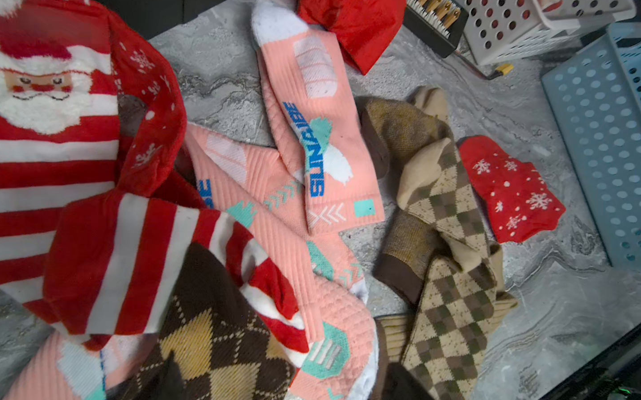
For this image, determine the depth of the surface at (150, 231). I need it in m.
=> Estimated at 0.155 meters.
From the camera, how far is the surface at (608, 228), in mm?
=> 442 millimeters from the camera.
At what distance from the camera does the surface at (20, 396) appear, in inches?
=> I'd say 6.0 inches.
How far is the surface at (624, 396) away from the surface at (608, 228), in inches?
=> approx 7.4 inches
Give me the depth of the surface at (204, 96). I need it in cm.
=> About 26.4 centimeters from the camera.
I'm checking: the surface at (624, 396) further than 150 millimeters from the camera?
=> Yes
